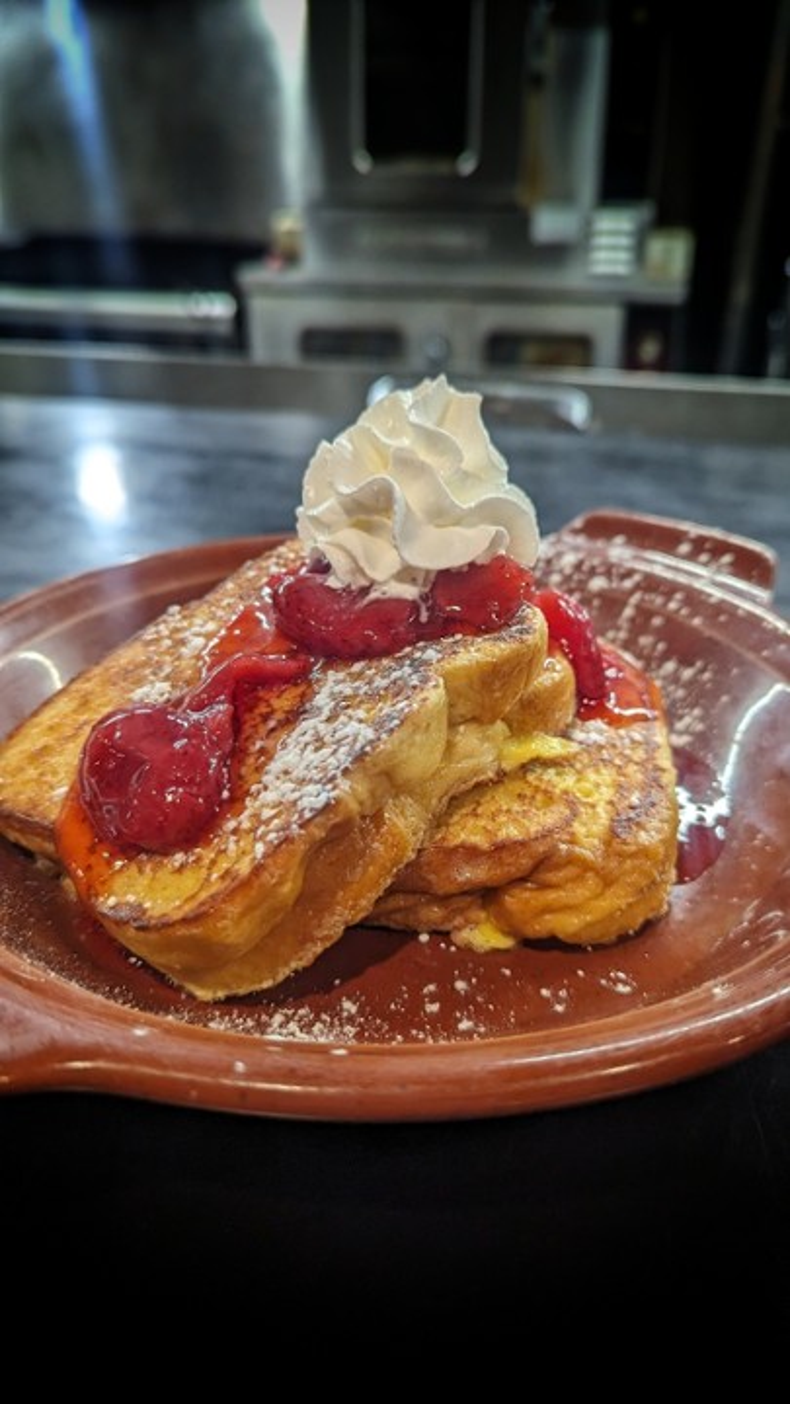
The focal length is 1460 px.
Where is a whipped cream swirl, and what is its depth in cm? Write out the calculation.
Position in the image: (414, 494)
Edges: (297, 519), (506, 474)
Size in pixels = √((506 - 297)² + (519 - 474)²) = 214 px
True size ≈ 5.0 cm
Depth = focal length · true size / size in pixels = 1460 · 5.0 / 214 = 34.1 cm
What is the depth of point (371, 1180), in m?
0.275
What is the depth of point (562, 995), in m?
0.305
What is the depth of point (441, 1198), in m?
0.273
